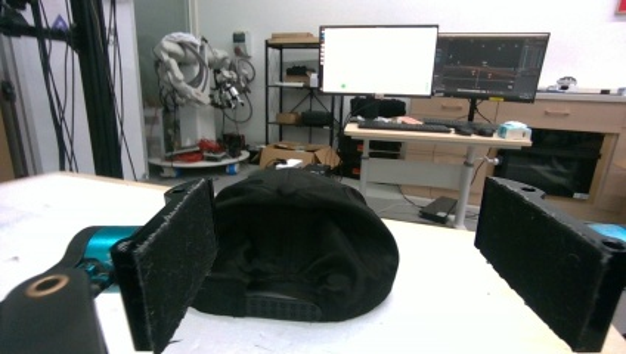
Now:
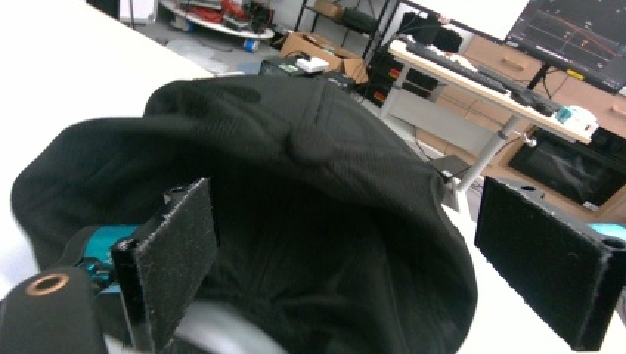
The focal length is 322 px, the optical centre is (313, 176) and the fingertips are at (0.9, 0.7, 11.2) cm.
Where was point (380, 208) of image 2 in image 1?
[327, 207]
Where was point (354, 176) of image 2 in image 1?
[308, 195]
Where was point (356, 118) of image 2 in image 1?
[305, 176]
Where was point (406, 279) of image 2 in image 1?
[356, 240]
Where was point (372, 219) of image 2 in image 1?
[327, 214]
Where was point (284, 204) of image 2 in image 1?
[287, 222]
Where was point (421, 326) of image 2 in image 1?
[372, 259]
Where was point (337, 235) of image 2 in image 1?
[315, 228]
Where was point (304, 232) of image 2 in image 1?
[301, 232]
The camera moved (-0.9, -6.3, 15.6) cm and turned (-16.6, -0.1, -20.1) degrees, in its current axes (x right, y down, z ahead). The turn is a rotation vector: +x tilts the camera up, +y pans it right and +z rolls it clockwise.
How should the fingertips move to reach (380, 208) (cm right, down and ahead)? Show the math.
Same point in image 1: (327, 207)
Lens distortion: small
Without the rotation = (327, 207) rotated by (16.6, 0.1, 20.1) degrees = (333, 118)
Disparity in y = 118 - 208 = -90 px
Pixels from centre = 118 - 176 = -58 px
Depth = (focal length · move down - pixels from centre · move ahead) / disparity = (322 · (-6.3) - (-58) · 15.6) / (-90) = (-2028.6 - (-904.8)) / (-90) = -1123.8 / (-90) = 12.5 cm
Right of the camera = (x - centre x) · depth / focal length = (380 - 313) · 12.5 / 322 = 2.6 cm
Down from the camera = (y - centre y) · depth / focal length = (208 - 176) · 12.5 / 322 = 1.2 cm
Offset = (right, down, depth) - fingertips = (2.6, 1.2, 12.5) - (0.9, 0.7, 11.2) = (1.7, 0.5, 1.3) cm
Would closing now pinch that exact spot? maybe
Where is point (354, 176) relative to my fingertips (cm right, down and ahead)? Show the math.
Same point in image 1: (308, 195)
Lens distortion: small
Without the rotation = (308, 195) rotated by (16.6, 0.1, 20.1) degrees = (319, 99)
Disparity in y = 99 - 176 = -77 px
Pixels from centre = 99 - 176 = -77 px
Depth = (focal length · move down - pixels from centre · move ahead) / disparity = (322 · (-6.3) - (-77) · 15.6) / (-77) = (-2028.6 - (-1201.2)) / (-77) = -827.4 / (-77) = 10.7 cm
Right of the camera = (x - centre x) · depth / focal length = (354 - 313) · 10.7 / 322 = 1.4 cm
Down from the camera = (y - centre y) · depth / focal length = (176 - 176) · 10.7 / 322 = 0.0 cm
Offset = (right, down, depth) - fingertips = (1.4, 0.0, 10.7) - (0.9, 0.7, 11.2) = (0.5, -0.7, -0.5) cm
Would closing now pinch that exact spot? yes
